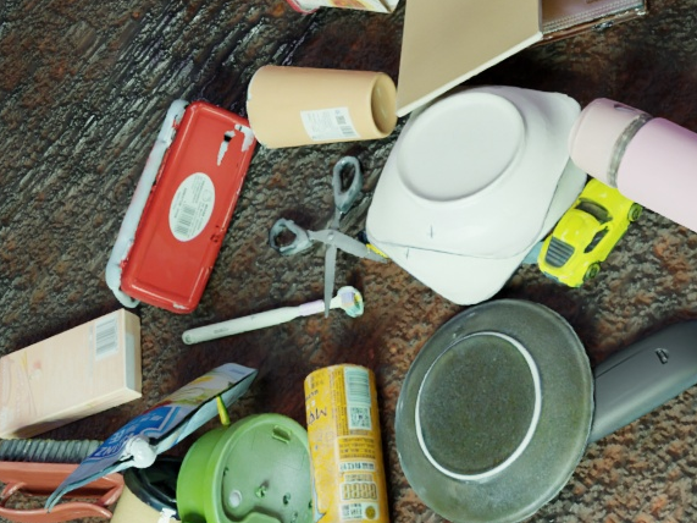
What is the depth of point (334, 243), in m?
0.970
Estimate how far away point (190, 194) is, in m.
1.028
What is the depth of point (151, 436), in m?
0.880
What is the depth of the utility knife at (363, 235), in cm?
93.3
